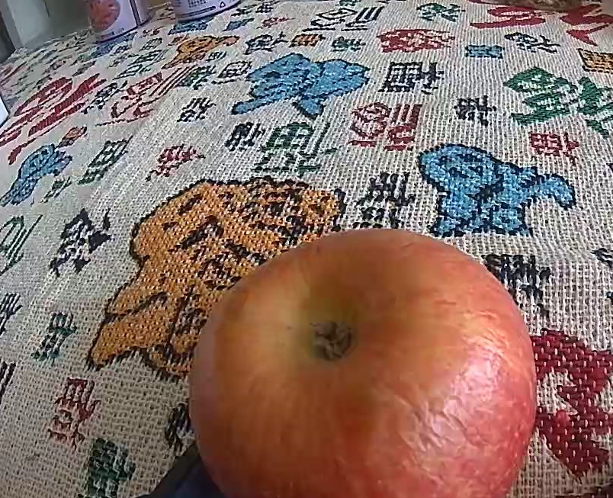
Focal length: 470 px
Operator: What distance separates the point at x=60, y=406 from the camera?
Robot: 13.7 centimeters
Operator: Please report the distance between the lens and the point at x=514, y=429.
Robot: 6.8 centimeters
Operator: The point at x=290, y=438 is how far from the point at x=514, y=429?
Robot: 3.7 centimeters
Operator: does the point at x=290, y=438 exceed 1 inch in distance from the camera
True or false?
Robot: true
